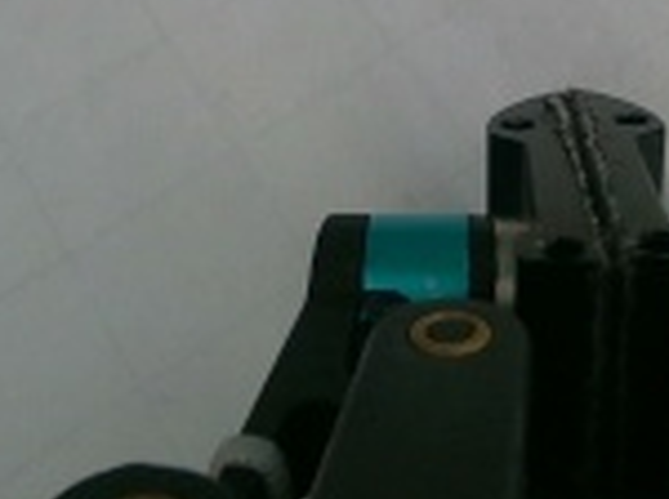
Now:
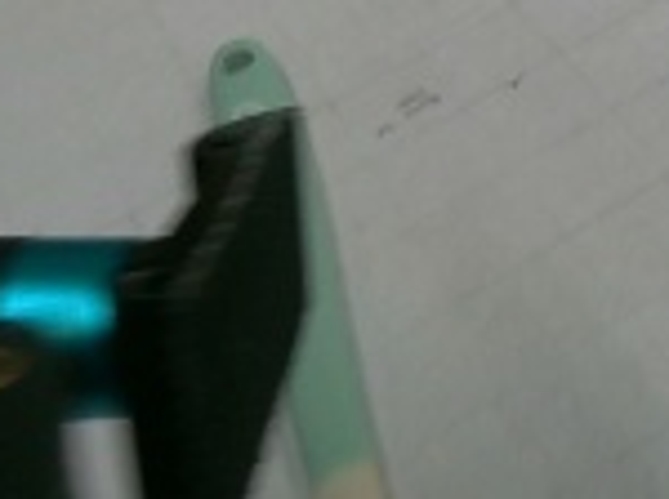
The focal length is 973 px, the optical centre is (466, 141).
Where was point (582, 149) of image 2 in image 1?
out of view
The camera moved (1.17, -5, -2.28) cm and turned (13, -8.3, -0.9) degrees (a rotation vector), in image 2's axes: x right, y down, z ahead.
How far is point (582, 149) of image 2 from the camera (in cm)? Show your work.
In image 1: out of view, so can't triangulate
Depth ≈ 18.9 cm
